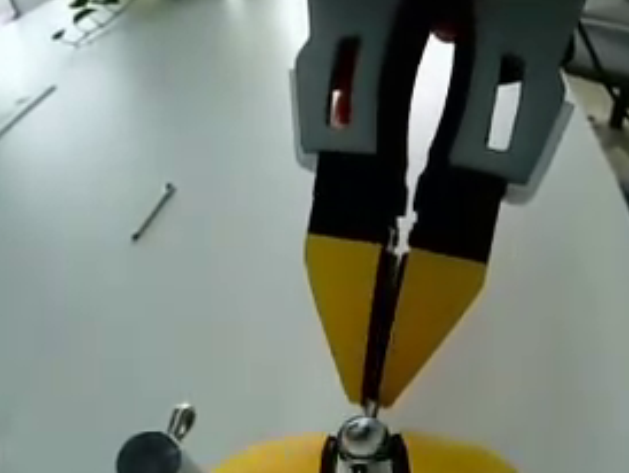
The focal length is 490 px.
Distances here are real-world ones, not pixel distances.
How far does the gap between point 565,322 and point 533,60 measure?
0.453 ft

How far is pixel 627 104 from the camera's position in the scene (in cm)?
132.9

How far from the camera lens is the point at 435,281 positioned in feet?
0.389

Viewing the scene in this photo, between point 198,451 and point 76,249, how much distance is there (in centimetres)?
16.5

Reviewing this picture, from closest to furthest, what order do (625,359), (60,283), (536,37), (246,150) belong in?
(536,37) → (625,359) → (60,283) → (246,150)

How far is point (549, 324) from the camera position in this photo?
20.3cm

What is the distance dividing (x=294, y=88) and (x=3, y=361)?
216mm

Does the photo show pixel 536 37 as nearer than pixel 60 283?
Yes

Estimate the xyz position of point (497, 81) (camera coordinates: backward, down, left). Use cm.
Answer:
(-11.6, -4.0, -4.7)

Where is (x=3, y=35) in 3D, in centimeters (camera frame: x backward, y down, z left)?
(-89.6, -45.5, 73.8)

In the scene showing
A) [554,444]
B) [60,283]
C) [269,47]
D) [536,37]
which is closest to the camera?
[536,37]

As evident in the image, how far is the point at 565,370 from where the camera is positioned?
18.4 centimetres

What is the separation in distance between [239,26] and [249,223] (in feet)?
1.325

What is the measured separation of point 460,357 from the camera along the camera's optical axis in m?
0.199

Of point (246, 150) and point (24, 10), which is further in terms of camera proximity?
point (24, 10)

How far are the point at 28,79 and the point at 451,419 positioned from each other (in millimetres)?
671

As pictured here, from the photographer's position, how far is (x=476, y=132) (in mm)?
117

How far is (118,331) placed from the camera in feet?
0.755

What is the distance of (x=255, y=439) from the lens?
7.12 inches

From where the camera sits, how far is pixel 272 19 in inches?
23.21

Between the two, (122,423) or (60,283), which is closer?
(122,423)

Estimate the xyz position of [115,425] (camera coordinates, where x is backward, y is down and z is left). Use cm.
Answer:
(-19.0, 8.3, 8.8)

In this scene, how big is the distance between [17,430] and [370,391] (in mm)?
177
